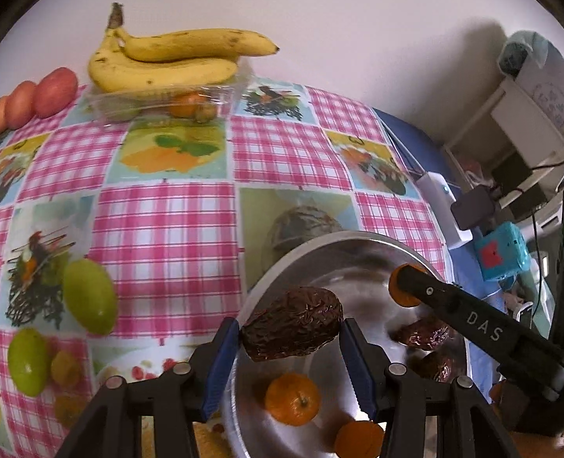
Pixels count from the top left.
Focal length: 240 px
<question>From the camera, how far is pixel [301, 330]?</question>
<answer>About 10.7 centimetres.</answer>
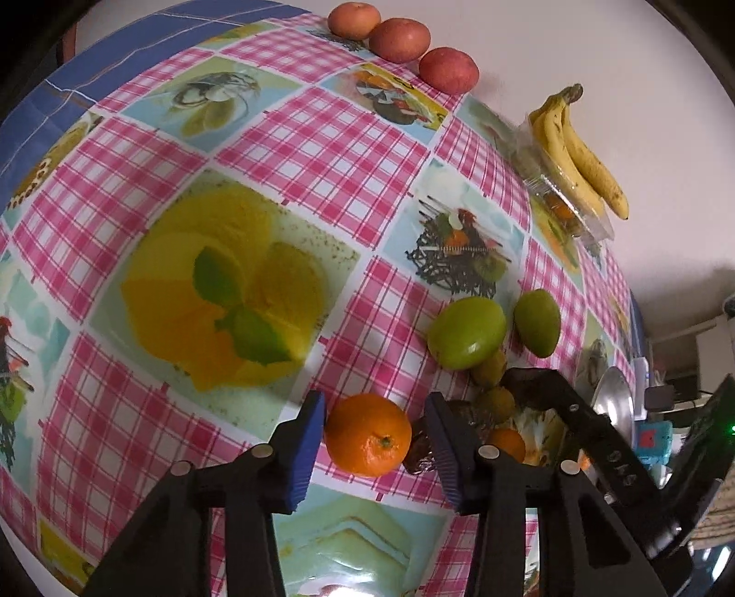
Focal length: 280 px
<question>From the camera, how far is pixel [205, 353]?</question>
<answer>About 11.6 centimetres.</answer>
